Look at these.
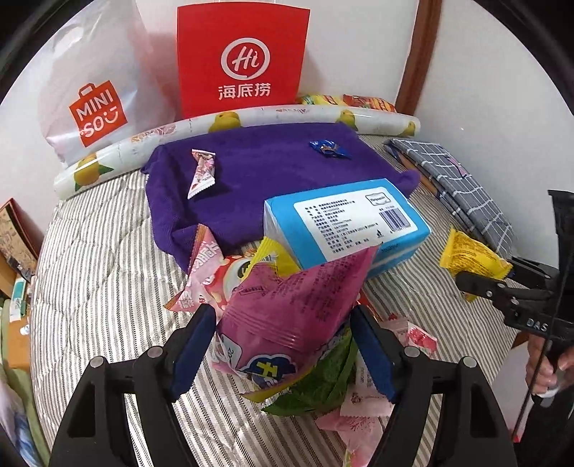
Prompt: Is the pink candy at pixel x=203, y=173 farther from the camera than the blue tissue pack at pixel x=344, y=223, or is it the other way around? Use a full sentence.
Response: Between the pink candy at pixel x=203, y=173 and the blue tissue pack at pixel x=344, y=223, the one lying at greater depth is the pink candy.

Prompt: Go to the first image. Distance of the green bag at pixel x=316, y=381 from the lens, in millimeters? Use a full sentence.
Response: The camera sees the green bag at pixel x=316, y=381 at a depth of 114 millimeters.

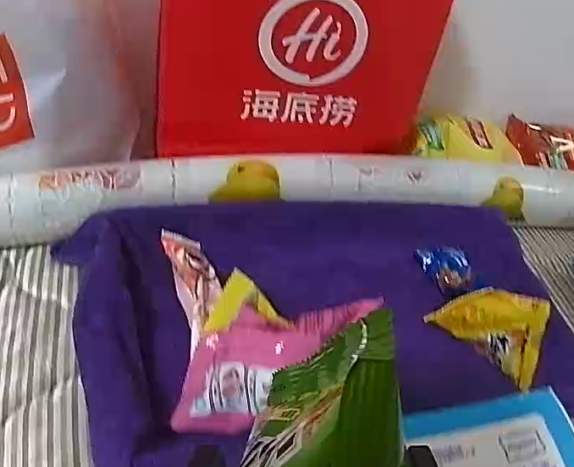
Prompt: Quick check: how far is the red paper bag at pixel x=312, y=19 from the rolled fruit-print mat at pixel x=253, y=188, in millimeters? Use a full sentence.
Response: The distance of the red paper bag at pixel x=312, y=19 from the rolled fruit-print mat at pixel x=253, y=188 is about 139 millimeters.

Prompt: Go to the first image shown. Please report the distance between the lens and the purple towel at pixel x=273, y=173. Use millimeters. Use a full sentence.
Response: Seen from the camera, the purple towel at pixel x=273, y=173 lies at a depth of 306 millimeters.

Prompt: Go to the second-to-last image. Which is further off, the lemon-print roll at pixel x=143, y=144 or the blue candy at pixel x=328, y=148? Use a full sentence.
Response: Given the lemon-print roll at pixel x=143, y=144 and the blue candy at pixel x=328, y=148, the farther one from the lens is the blue candy.

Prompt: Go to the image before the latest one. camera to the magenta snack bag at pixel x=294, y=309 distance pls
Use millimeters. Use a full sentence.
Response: The estimated depth of the magenta snack bag at pixel x=294, y=309 from the camera is 94 millimeters.

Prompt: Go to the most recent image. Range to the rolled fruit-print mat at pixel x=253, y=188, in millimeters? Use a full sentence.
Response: The scene depth at the rolled fruit-print mat at pixel x=253, y=188 is 396 millimeters.

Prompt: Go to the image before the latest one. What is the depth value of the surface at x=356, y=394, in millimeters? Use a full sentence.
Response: The distance between the lens and the surface at x=356, y=394 is 134 millimeters.

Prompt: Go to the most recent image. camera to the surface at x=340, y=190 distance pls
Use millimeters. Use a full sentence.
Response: The image puts the surface at x=340, y=190 at a depth of 420 millimeters.

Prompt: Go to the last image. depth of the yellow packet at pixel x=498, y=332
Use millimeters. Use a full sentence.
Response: Along the camera's viewing axis, the yellow packet at pixel x=498, y=332 is 337 millimeters out.

